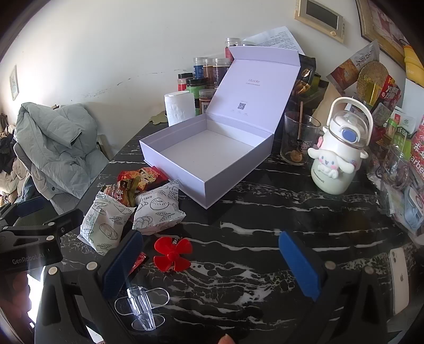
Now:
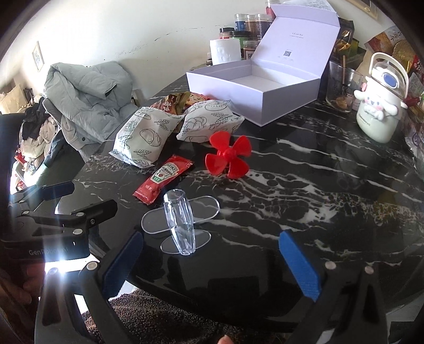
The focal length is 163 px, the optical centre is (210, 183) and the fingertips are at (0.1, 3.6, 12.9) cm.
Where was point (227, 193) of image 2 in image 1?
[175, 284]
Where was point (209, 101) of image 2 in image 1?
[155, 193]
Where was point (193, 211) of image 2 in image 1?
[150, 299]
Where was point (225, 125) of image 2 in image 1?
[168, 222]
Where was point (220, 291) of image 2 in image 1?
out of view
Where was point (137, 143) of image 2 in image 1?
[99, 237]
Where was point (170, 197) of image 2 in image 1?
[132, 292]
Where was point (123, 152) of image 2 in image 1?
[89, 243]
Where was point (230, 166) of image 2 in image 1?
[175, 264]
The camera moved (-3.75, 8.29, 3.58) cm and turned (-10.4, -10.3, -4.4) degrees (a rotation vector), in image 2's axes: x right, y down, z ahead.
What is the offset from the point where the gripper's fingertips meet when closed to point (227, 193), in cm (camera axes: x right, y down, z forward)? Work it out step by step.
In image 1: (175, 284)
Lens distortion: too large to triangulate
Estimated depth: about 16.9 cm
Right of the camera = (x - centre x) * depth / focal length = (227 - 210) * 16.9 / 163 = 1.8 cm
Down from the camera = (y - centre y) * depth / focal length = (193 - 183) * 16.9 / 163 = 1.0 cm
From the fingertips = (right, down, depth) - fingertips = (1.8, 1.0, 16.9) - (0.1, 3.6, 12.9) = (1.7, -2.6, 4.0) cm
Between the fingers? no
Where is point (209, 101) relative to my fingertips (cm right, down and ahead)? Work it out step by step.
In image 1: (155, 193)
Lens distortion: too large to triangulate
Estimated depth: about 20.2 cm
Right of the camera: about -0.1 cm
Down from the camera: about -11.2 cm
From the fingertips = (right, down, depth) - fingertips = (-0.1, -11.2, 20.2) - (0.1, 3.6, 12.9) = (-0.2, -14.8, 7.3) cm
Between the fingers? no
